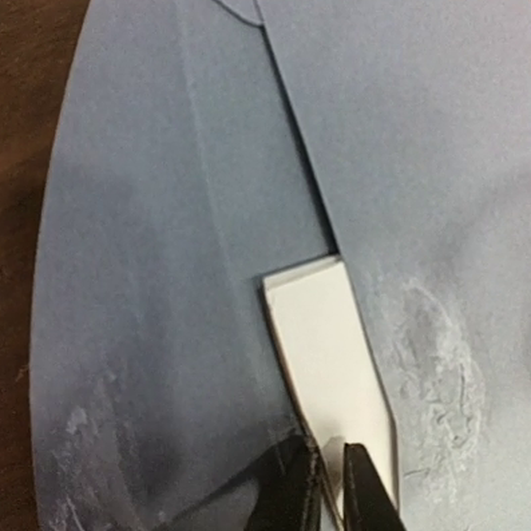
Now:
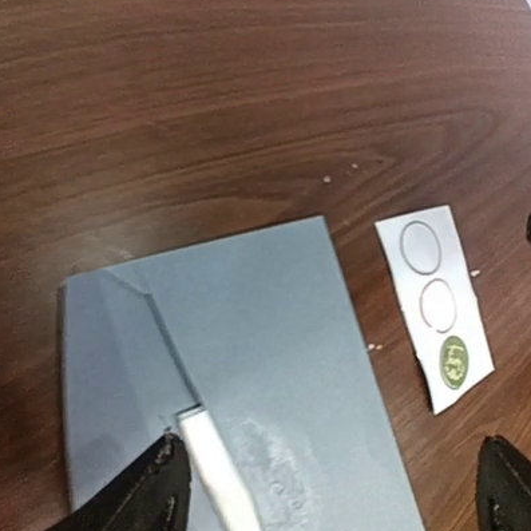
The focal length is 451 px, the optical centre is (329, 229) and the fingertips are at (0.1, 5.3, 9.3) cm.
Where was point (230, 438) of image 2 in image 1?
[379, 312]
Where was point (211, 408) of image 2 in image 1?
[354, 254]
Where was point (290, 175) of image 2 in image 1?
out of view
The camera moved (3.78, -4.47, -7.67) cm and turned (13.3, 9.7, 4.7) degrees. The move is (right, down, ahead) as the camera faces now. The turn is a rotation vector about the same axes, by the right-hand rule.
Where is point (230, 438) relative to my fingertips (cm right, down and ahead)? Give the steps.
Same point in image 1: (379, 312)
Lens distortion: too large to triangulate
Depth by eye ≈ 16.9 cm
Right of the camera ≈ -4.0 cm
Down from the camera ≈ 8.6 cm
From the fingertips = (right, down, depth) - fingertips = (-4.0, 8.6, 16.9) - (0.1, 5.3, 9.3) = (-4.1, 3.3, 7.6) cm
Between the fingers? no
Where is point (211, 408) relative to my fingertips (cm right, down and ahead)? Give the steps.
Same point in image 1: (354, 254)
Lens distortion: too large to triangulate
Depth by eye ≈ 16.9 cm
Right of the camera ≈ -4.7 cm
Down from the camera ≈ 7.3 cm
From the fingertips = (right, down, depth) - fingertips = (-4.7, 7.3, 16.9) - (0.1, 5.3, 9.3) = (-4.8, 2.0, 7.6) cm
Between the fingers? no
